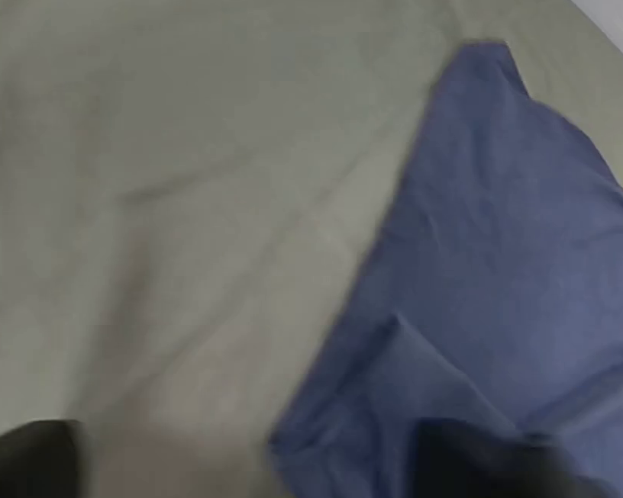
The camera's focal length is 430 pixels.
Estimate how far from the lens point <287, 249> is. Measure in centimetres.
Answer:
16.9
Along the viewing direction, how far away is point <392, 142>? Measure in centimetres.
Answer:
22.5
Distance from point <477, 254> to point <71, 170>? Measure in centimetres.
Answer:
19.3
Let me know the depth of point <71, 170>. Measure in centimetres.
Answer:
14.3
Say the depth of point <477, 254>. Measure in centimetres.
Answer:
21.6
